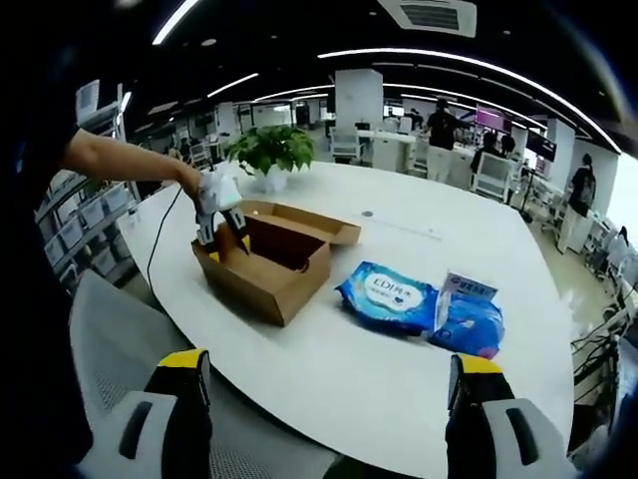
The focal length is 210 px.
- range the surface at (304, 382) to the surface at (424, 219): 60.9 centimetres
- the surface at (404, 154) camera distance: 301.4 centimetres
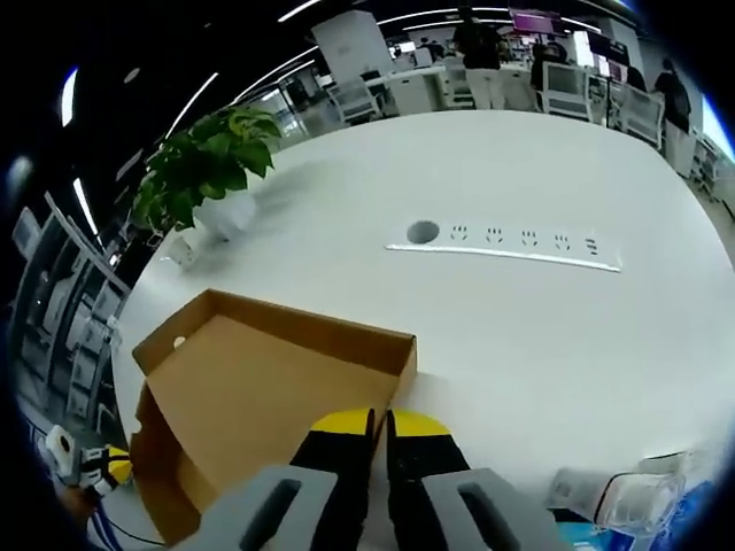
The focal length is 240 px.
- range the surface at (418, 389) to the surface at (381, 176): 37.2 centimetres
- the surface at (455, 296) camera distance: 22.8 centimetres
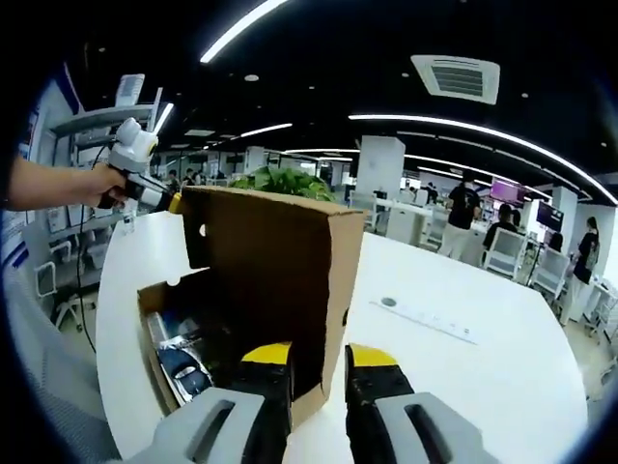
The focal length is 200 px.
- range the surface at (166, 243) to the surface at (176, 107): 448.8 centimetres
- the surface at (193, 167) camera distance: 505.0 centimetres
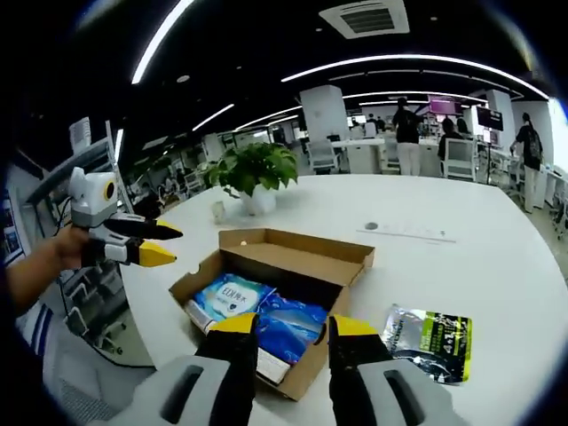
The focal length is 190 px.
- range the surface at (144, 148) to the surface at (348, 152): 594.5 centimetres
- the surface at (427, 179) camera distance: 75.6 centimetres
